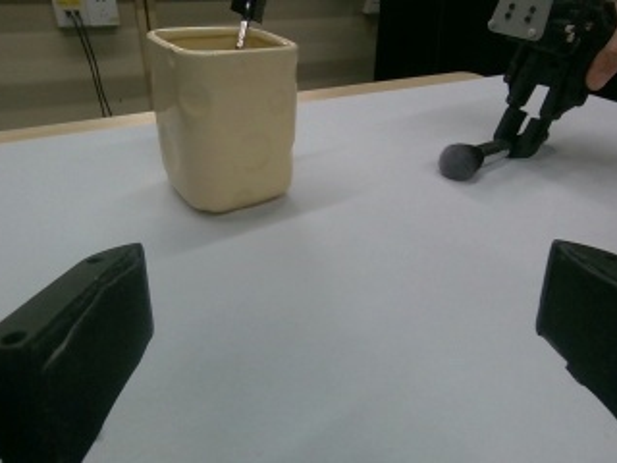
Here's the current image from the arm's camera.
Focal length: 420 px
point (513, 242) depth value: 11.5 inches.
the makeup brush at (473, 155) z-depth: 13.8 inches.
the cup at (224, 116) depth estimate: 9.9 inches.
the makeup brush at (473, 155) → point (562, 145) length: 6.5 inches.
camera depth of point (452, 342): 8.4 inches.
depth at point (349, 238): 11.2 inches.
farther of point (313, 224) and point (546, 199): Point (546, 199).
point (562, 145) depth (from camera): 17.5 inches.
